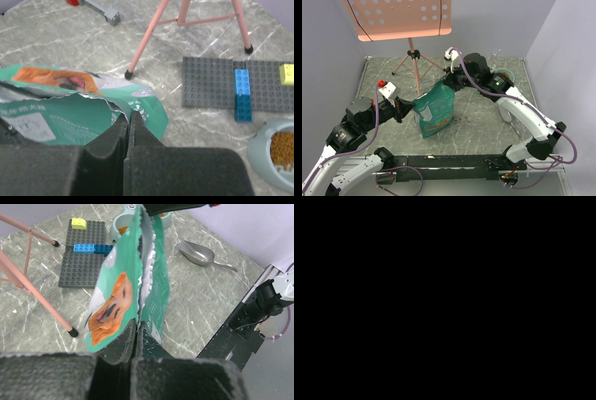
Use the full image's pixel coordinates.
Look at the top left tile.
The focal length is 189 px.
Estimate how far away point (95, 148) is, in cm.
7.5
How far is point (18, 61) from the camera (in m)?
0.54
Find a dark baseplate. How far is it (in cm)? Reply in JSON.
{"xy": [211, 83], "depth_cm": 46.9}
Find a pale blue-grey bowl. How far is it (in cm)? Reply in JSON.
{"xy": [264, 141], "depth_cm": 40.9}
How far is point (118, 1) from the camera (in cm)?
56.7
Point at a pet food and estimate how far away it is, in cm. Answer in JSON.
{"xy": [288, 149], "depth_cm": 42.7}
